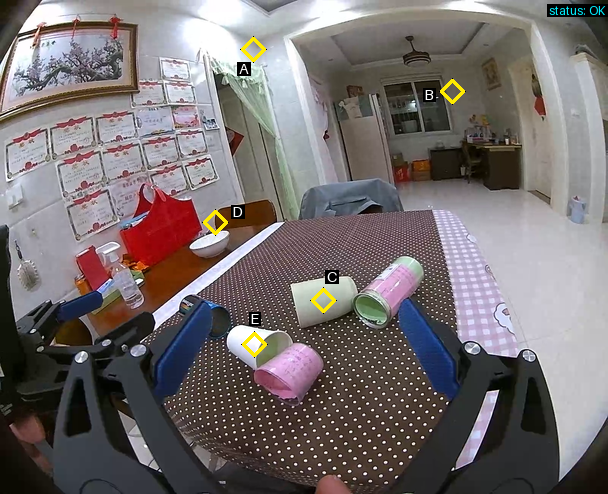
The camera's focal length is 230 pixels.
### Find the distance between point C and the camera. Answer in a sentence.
The camera is 1.2 ft from point C.

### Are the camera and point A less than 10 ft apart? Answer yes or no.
Yes.

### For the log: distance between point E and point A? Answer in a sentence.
That's roughly 9.5 ft.

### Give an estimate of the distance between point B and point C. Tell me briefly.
About 17.6 ft apart.

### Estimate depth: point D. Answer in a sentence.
The camera is 4.5 ft from point D.

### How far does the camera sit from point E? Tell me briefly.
About 0.9 ft from the camera.

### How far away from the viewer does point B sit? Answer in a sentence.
It's about 11.5 ft away.

